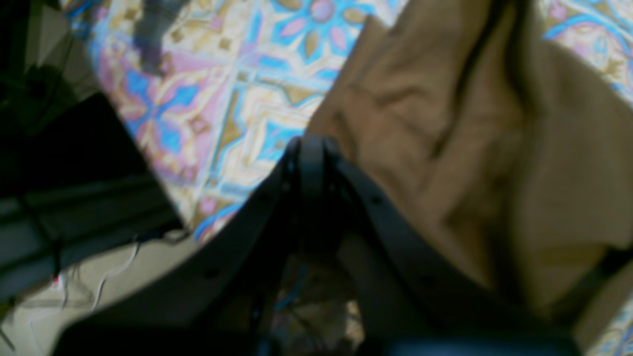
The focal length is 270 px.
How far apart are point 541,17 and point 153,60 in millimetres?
258

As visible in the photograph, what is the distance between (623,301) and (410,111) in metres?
0.187

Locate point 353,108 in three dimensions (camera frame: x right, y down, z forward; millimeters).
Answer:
(22, -42, 165)

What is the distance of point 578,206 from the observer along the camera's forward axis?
16.5 centimetres

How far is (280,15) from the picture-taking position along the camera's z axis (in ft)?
0.592

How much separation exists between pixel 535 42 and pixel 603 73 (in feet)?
0.179

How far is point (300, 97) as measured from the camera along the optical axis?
0.610 feet

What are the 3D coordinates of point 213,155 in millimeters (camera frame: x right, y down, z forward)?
(-74, -16, 194)

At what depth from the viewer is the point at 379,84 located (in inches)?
6.43

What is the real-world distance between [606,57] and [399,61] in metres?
0.138

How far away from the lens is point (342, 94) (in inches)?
6.61

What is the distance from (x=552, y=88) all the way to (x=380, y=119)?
102 millimetres

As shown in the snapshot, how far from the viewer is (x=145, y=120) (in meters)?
0.193

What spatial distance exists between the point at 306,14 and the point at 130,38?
124mm

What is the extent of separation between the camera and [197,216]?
199 mm

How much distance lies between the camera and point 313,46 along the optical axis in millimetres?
182

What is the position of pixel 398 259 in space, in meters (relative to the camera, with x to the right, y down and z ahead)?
(0.018, 0.018, 0.061)

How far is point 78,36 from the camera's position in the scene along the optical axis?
0.189 meters
